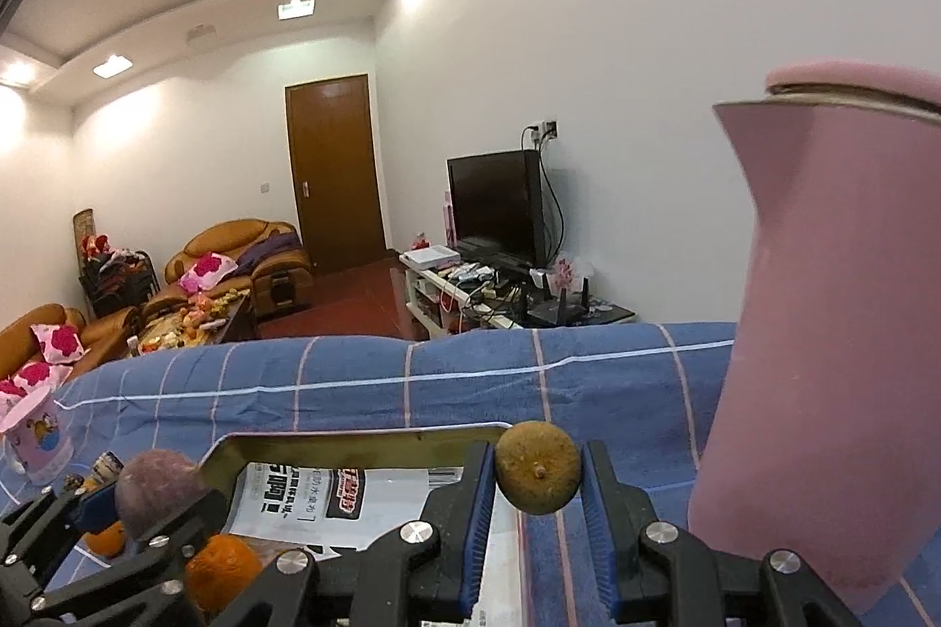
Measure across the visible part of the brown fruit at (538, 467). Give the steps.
True size: about 2.6 cm
Endpoints: (538, 421), (538, 514)
Apparent size = 514 - 421 = 93 px
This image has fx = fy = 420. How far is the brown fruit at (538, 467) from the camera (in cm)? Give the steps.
Depth = focal length * true size / apparent size = 420 * 2.6 / 93 = 11.7 cm
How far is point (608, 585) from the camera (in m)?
0.067
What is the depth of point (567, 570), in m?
0.185
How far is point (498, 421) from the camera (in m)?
0.254
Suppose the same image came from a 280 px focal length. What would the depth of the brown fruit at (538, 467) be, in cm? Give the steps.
Depth = focal length * true size / apparent size = 280 * 2.6 / 93 = 7.8 cm
